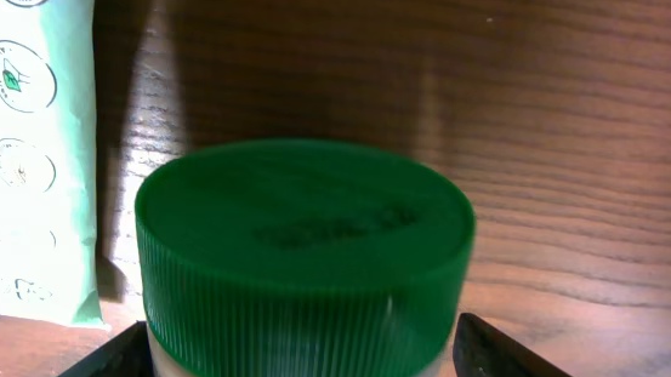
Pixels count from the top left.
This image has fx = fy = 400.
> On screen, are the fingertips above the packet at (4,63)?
No
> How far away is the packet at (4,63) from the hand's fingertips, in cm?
About 8.5cm
